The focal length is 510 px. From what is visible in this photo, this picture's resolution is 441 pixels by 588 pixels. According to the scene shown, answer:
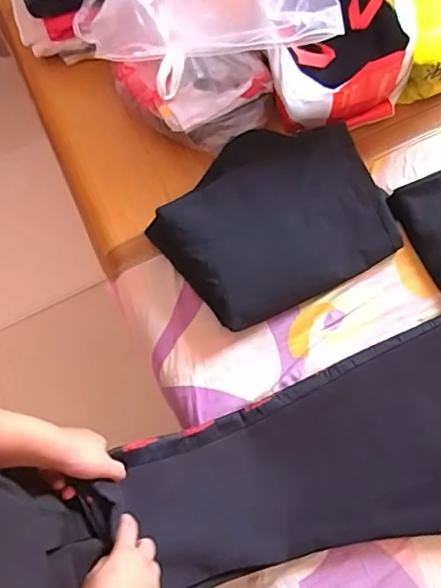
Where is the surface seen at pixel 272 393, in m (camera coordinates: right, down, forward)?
(0.093, 0.170, 0.900)

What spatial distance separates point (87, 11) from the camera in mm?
1021

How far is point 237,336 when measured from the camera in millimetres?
940

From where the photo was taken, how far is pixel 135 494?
70.3 centimetres

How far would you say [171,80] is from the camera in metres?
0.90

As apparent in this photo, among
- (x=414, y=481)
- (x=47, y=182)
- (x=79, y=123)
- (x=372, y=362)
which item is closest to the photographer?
(x=414, y=481)

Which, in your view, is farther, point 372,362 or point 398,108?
point 398,108

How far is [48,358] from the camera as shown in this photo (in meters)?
1.63

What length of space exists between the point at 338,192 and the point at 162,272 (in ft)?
1.20

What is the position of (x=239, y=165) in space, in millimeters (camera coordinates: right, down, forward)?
(37, -244, 956)

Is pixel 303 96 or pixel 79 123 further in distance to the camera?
pixel 79 123

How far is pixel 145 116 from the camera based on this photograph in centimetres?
101.3

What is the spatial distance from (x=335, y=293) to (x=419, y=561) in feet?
1.48

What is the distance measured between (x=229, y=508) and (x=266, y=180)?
545 millimetres

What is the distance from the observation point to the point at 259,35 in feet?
2.75

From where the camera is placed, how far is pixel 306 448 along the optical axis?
830mm

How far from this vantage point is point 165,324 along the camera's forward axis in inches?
39.97

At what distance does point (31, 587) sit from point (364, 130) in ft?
3.10

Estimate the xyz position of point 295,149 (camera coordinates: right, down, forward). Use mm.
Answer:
(143, -277, 950)

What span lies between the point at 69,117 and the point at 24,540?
93.2 cm

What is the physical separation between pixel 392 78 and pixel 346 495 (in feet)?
2.36

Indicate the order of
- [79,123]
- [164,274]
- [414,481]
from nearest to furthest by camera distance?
[414,481] → [164,274] → [79,123]

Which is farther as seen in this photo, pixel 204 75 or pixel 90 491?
pixel 204 75
